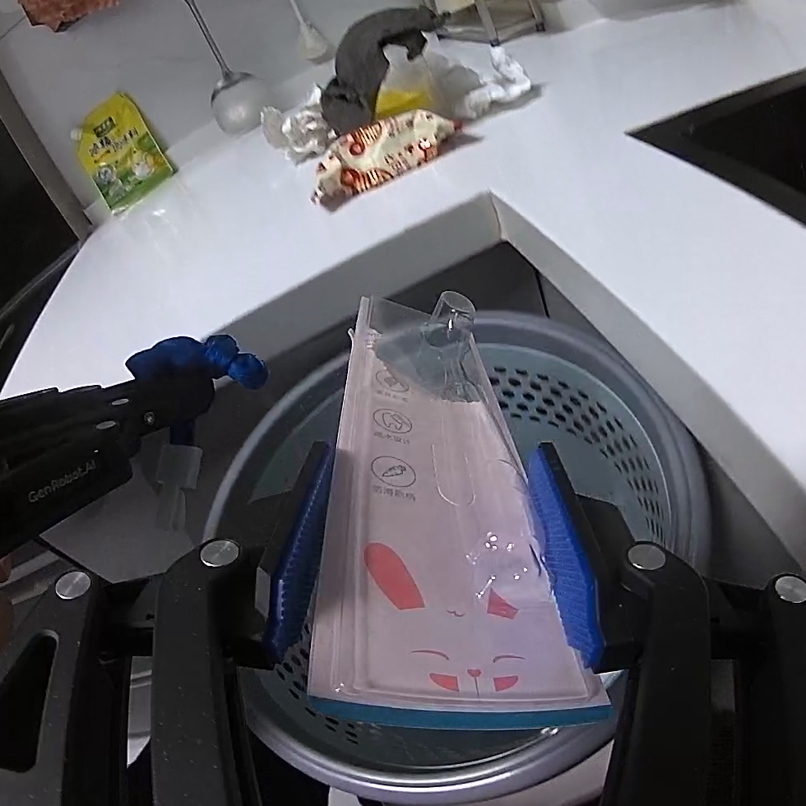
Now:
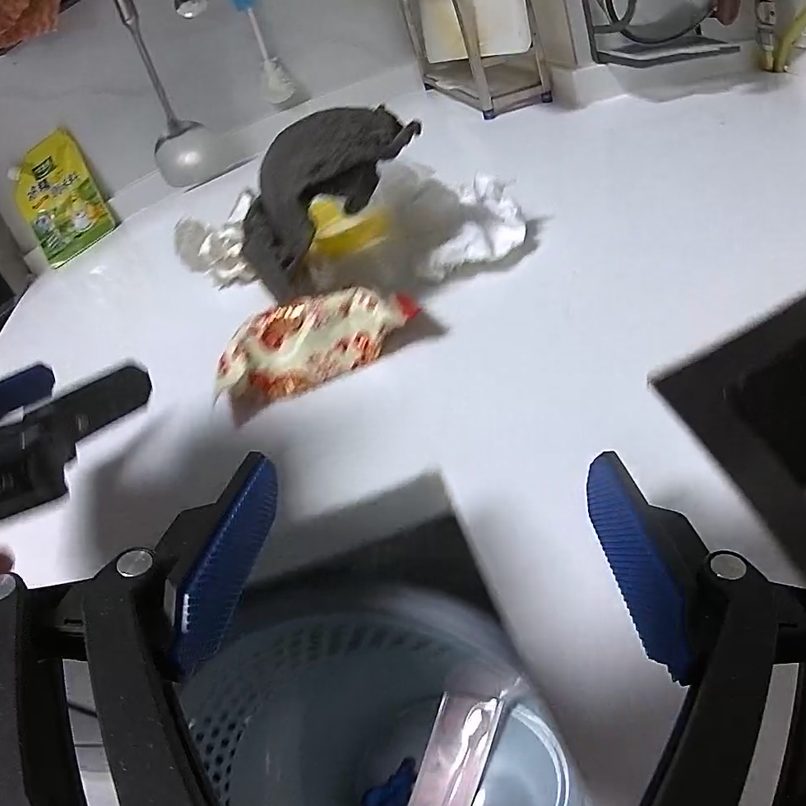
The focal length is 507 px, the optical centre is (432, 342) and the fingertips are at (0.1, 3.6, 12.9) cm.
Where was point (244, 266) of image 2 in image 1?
[318, 139]
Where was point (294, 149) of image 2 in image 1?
[364, 31]
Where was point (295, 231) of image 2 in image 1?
[371, 74]
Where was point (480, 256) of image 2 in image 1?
[500, 96]
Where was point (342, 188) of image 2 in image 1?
[404, 42]
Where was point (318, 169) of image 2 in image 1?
[387, 31]
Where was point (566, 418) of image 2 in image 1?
[579, 180]
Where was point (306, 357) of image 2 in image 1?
[383, 158]
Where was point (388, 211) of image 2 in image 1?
[430, 82]
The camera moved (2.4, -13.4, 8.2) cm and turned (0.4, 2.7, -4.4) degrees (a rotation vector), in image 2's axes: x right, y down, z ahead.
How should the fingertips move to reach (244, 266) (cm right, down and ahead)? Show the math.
Same point in image 1: (318, 139)
Lens distortion: too large to triangulate
Depth ≈ 34.4 cm
Right of the camera ≈ -13.5 cm
Down from the camera ≈ -5.4 cm
From the fingertips = (right, down, depth) - fingertips = (-13.5, -5.4, 34.4) - (0.1, 3.6, 12.9) = (-13.6, -9.0, 21.5) cm
Would the fingertips close on that exact spot? no
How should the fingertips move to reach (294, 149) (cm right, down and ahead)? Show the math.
Same point in image 1: (364, 31)
Lens distortion: too large to triangulate
Depth ≈ 23.6 cm
Right of the camera ≈ -6.9 cm
Down from the camera ≈ -9.8 cm
From the fingertips = (right, down, depth) - fingertips = (-6.9, -9.8, 23.6) - (0.1, 3.6, 12.9) = (-7.0, -13.4, 10.7) cm
Would the fingertips close on that exact spot? no
